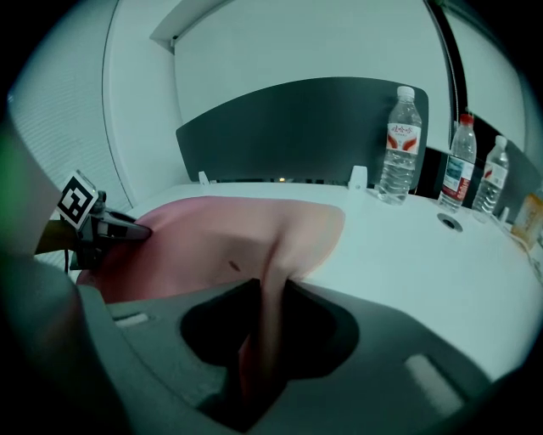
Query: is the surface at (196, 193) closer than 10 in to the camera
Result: No
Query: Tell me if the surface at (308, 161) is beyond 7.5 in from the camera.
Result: Yes
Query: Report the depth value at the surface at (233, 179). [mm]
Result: The camera is 433 mm from the surface at (233, 179).
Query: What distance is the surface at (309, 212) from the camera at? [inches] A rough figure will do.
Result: Looks like 8 in.
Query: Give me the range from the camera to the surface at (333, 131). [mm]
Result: Maybe 236 mm.
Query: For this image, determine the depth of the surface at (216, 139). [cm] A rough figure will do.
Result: About 36 cm.
